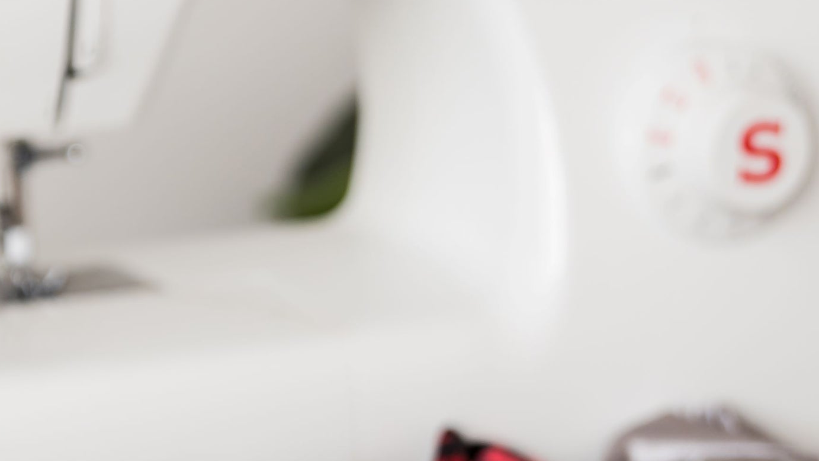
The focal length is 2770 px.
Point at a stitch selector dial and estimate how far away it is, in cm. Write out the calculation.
Pixel: (720, 140)
Opposite edges: (707, 238), (734, 47)
Size in pixels = √((734 - 707)² + (238 - 47)²) = 193 px
Real size ≈ 6.3 cm
Depth = focal length · real size / size in pixels = 2770 · 6.3 / 193 = 90.4 cm
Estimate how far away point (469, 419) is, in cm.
90.9
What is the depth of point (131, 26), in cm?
88.9
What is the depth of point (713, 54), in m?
0.91
